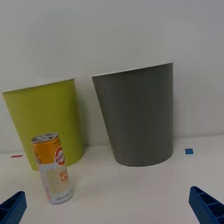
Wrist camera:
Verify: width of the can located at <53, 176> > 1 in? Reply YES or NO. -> YES
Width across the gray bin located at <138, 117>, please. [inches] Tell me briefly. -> Around 6.6 in, I'd say.
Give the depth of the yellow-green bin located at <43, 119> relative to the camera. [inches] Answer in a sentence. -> The yellow-green bin located at <43, 119> sits about 21.7 in away.
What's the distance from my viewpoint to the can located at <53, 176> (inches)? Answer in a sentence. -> I'd say 16.4 in.
